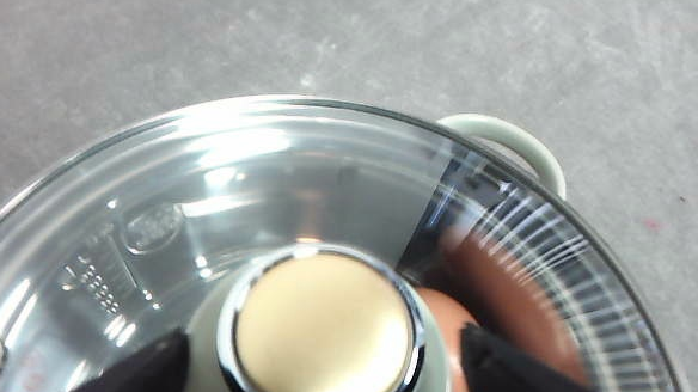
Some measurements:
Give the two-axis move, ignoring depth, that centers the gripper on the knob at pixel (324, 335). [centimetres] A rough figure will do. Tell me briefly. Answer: You'd go 0 cm right and 1 cm up.
